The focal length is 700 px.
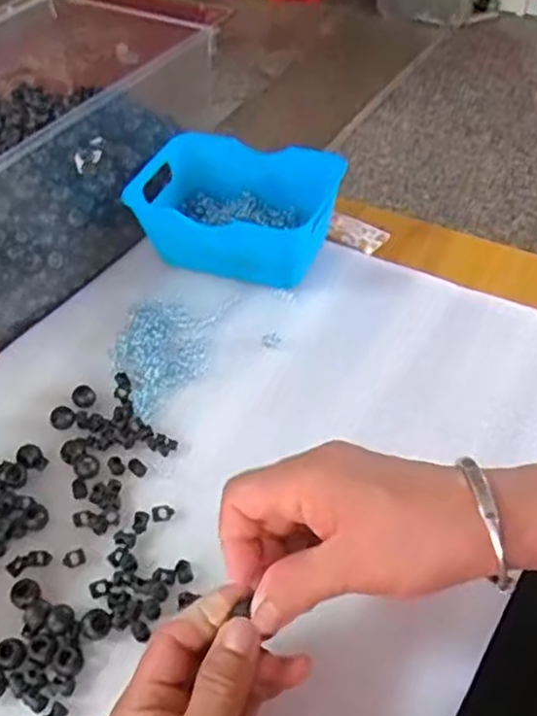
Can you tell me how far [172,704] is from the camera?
29.0 cm

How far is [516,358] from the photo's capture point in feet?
1.563

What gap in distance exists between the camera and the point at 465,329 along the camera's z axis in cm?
49.3

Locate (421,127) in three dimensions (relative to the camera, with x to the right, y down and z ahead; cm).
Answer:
(36.7, -55.3, 168.9)

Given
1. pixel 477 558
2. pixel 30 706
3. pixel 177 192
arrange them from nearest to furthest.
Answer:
pixel 477 558 → pixel 30 706 → pixel 177 192

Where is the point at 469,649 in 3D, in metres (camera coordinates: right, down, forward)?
(0.101, 0.147, 0.351)

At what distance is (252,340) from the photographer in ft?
1.649

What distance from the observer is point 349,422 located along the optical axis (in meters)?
0.456

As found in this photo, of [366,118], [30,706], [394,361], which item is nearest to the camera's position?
[30,706]

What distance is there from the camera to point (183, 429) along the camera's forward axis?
45.3 centimetres

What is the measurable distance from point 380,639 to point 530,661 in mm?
105

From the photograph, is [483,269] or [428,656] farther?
[483,269]

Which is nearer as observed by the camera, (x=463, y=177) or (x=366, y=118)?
(x=463, y=177)

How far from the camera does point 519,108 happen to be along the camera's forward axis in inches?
69.62

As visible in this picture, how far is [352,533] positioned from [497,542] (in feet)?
0.182

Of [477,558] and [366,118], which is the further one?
[366,118]

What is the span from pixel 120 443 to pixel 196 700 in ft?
0.651

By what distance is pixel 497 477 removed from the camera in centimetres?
28.5

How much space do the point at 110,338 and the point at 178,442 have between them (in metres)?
0.111

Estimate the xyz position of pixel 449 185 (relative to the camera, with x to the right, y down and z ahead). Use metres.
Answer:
(0.388, -0.370, 1.504)

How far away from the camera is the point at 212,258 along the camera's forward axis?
1.763 feet

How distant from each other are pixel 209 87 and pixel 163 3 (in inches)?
33.75

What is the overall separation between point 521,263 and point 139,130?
341 millimetres
